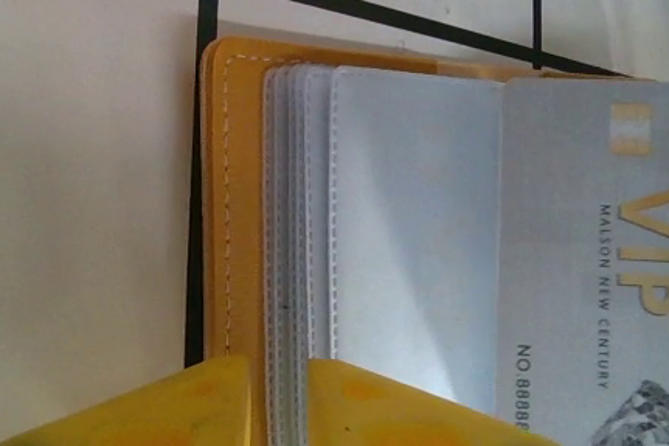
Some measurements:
Is the card holder at (395,207) beyond where the jaws end up after a 0.05 metres advance along their pointing direction?
No
Say the move that gets the fingers lined up with the card holder at (395,207). Roughly is fine. Reply in plain English.
Slide 0.02 metres to the right and 0.01 metres up.
